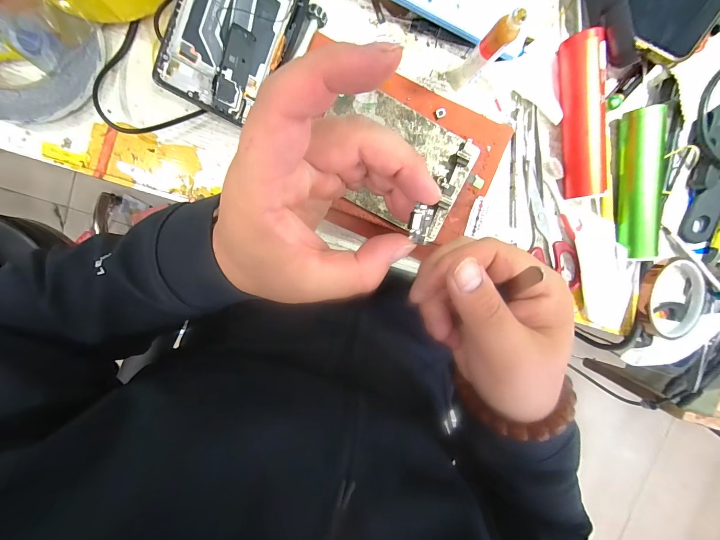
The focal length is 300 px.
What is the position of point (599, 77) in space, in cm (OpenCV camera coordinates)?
(21.3, -17.2, 26.9)

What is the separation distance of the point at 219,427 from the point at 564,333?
0.666 feet

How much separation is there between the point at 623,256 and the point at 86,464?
17.44 inches

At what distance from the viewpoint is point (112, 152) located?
10.49 inches

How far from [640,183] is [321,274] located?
333mm

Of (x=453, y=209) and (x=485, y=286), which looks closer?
(x=485, y=286)

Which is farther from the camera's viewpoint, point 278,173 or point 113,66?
point 113,66

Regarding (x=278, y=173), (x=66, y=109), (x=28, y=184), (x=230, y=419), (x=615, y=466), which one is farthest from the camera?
(x=615, y=466)

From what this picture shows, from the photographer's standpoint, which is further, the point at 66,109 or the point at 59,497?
the point at 66,109

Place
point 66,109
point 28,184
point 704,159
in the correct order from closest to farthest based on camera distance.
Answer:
point 66,109 → point 704,159 → point 28,184

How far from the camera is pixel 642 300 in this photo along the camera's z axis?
0.319 m

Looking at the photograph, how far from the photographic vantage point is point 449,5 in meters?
0.253

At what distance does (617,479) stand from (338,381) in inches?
74.98

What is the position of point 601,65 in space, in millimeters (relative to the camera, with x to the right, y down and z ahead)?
(213, -180, 267)

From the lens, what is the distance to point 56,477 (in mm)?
136

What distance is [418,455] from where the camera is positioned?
21.1cm

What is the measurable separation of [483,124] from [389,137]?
0.203 m

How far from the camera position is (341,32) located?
268 millimetres

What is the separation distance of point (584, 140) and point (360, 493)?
0.341m

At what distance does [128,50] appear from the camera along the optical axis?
256 mm

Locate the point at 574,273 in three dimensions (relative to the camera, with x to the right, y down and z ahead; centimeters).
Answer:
(22.6, 0.4, 32.0)

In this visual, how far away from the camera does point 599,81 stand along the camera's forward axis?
0.889 feet

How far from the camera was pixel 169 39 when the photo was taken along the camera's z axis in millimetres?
226
